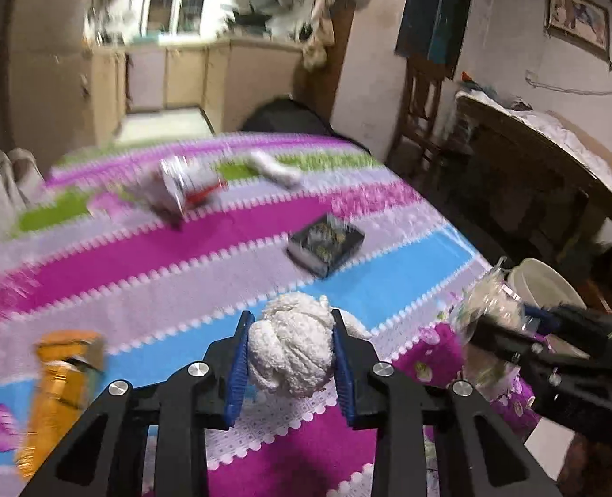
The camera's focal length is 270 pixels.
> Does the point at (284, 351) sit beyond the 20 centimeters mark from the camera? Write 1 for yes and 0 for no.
0
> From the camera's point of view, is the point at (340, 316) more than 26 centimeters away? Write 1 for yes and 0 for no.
0
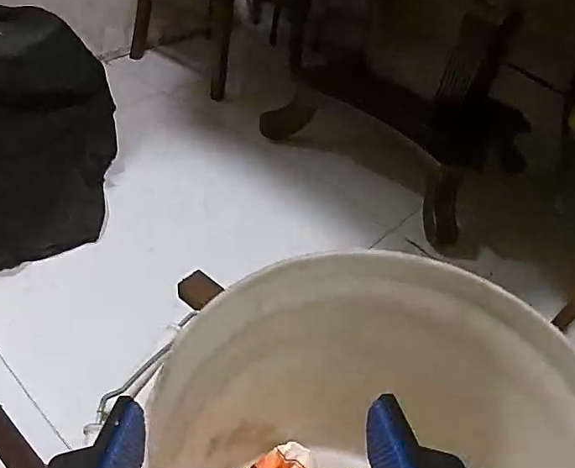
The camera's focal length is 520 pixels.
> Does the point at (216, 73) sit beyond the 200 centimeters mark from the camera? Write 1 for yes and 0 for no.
0
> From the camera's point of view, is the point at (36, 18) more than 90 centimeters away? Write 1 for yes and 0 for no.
1
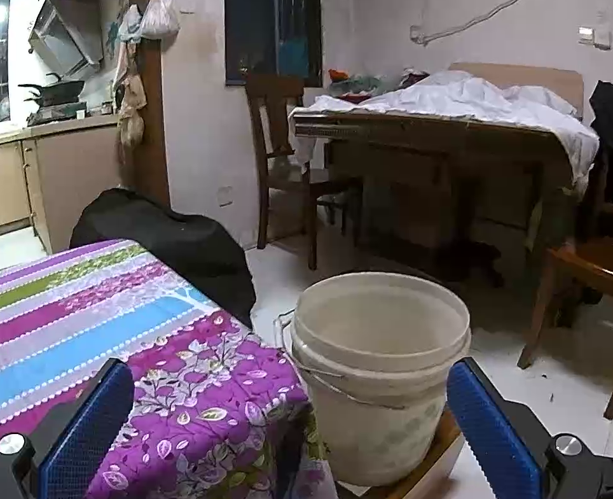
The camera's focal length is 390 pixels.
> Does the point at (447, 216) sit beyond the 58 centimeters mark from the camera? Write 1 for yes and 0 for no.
1
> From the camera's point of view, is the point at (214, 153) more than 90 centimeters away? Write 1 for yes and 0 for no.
1
